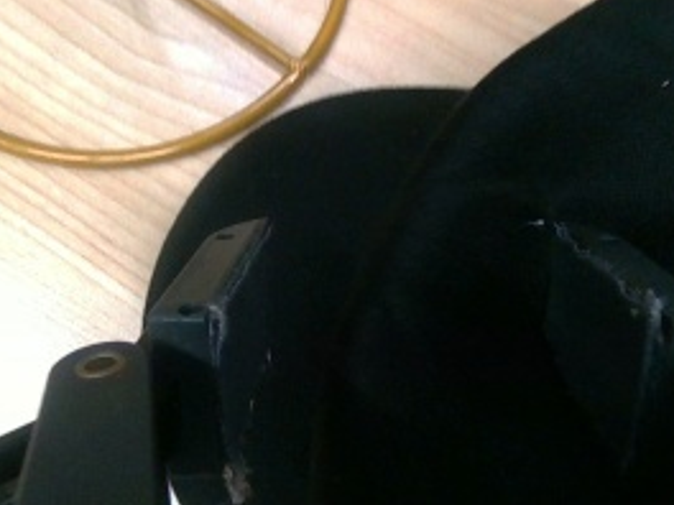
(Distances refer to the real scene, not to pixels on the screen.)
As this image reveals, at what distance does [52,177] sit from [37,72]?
3.7 centimetres

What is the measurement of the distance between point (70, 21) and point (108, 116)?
38 millimetres

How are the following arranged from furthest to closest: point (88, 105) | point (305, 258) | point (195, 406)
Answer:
point (88, 105) > point (305, 258) > point (195, 406)

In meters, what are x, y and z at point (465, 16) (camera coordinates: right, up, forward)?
(0.047, 0.086, 0.197)

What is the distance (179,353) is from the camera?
73 mm

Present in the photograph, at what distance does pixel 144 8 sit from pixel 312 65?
61mm

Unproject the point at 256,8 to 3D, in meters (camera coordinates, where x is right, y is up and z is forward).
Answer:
(-0.028, 0.085, 0.192)

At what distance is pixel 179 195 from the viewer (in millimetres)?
176

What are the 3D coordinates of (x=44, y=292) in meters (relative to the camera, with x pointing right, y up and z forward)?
(-0.087, -0.012, 0.168)

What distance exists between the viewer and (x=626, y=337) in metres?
0.076

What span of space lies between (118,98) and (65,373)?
5.40 inches

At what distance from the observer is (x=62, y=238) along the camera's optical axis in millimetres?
171

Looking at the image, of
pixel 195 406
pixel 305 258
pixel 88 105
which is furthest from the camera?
pixel 88 105

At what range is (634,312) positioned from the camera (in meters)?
0.074

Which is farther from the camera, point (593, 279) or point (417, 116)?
point (417, 116)

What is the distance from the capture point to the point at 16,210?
0.172 metres

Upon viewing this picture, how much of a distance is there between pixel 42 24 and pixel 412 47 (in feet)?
0.412

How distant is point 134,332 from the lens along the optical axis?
166mm

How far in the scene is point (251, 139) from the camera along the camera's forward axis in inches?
6.77

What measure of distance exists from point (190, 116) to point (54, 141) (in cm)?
4.3

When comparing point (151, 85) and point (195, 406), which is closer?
point (195, 406)

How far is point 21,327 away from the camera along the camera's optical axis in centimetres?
16.5

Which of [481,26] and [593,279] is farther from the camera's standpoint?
[481,26]
